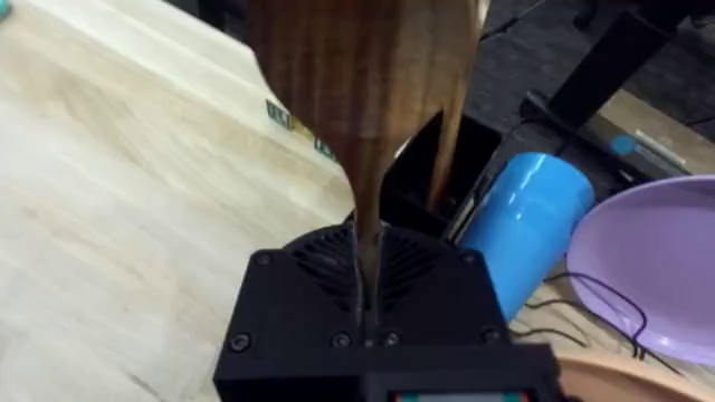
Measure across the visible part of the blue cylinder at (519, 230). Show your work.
Actual span ≈ 7.2 cm
Endpoints: (479, 205), (562, 257)
Apparent span = √((562 - 479)² + (257 - 205)²) = 98 px
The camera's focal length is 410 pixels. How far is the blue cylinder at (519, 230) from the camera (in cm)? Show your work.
Depth = focal length × actual span / apparent span = 410 × 7.2 / 98 = 30.1 cm
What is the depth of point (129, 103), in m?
0.40
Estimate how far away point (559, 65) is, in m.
1.79
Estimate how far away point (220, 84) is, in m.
0.43
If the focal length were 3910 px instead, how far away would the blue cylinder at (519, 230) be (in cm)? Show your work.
Depth = focal length × actual span / apparent span = 3910 × 7.2 / 98 = 287.3 cm
